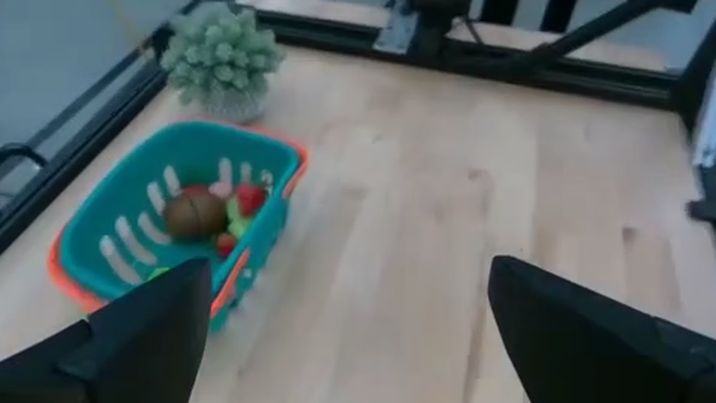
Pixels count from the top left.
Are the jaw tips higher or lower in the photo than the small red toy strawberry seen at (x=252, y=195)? Lower
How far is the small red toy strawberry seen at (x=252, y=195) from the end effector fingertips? 38 cm
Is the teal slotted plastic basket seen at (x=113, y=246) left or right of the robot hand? Left
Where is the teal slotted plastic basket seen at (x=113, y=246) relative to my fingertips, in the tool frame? 20 cm to the left / 15 cm down / 33 cm forward
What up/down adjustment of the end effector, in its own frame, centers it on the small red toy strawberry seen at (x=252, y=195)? 11 cm down
